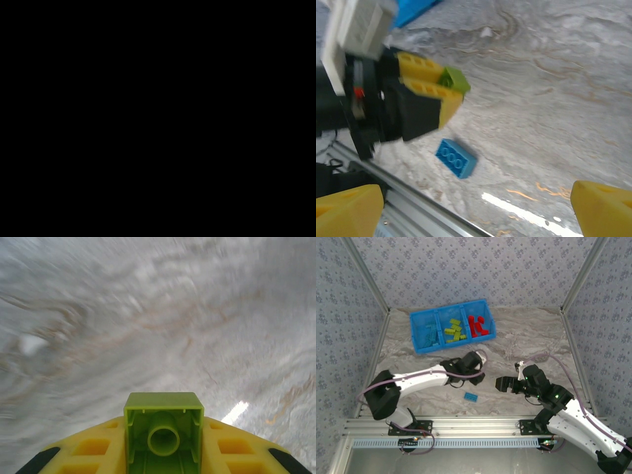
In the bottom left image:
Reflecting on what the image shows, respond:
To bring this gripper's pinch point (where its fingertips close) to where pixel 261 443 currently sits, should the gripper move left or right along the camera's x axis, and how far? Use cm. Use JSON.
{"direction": "right", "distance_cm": 3.3}

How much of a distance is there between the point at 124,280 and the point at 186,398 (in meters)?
0.16

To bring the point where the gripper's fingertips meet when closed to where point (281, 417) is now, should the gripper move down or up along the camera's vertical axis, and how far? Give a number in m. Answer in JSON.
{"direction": "down", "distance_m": 0.029}

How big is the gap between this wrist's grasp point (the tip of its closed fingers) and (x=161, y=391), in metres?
0.10

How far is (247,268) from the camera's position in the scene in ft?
0.72

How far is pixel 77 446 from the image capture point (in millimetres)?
65

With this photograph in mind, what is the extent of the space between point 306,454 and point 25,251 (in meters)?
0.35

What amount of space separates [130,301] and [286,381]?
0.19 m

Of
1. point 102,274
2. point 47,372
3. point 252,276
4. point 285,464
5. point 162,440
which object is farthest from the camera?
point 252,276

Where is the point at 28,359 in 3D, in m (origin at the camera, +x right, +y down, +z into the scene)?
(-0.122, 0.004, 0.178)

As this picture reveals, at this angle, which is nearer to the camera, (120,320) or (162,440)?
(162,440)

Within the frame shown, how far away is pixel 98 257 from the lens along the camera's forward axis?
20.1cm

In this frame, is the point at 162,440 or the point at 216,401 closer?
the point at 162,440

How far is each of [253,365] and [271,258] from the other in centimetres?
13.2

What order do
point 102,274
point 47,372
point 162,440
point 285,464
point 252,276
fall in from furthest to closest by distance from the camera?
point 252,276
point 102,274
point 47,372
point 162,440
point 285,464

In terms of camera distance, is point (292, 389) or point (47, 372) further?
point (292, 389)

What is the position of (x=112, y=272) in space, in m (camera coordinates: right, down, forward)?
(-0.050, -0.087, 0.200)

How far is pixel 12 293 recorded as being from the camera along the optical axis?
18.5cm

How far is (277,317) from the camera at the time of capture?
0.708 feet

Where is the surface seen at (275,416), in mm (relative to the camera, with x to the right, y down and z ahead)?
(120, 62, 199)

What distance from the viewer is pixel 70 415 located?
0.17m

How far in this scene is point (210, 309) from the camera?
207 mm

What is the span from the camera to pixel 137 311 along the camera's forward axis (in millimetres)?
197

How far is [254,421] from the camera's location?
19.5 cm

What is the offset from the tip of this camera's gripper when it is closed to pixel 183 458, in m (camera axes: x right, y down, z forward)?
(0.009, 0.008, -0.012)

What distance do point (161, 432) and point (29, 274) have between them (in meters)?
0.20

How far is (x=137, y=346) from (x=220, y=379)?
0.09 m
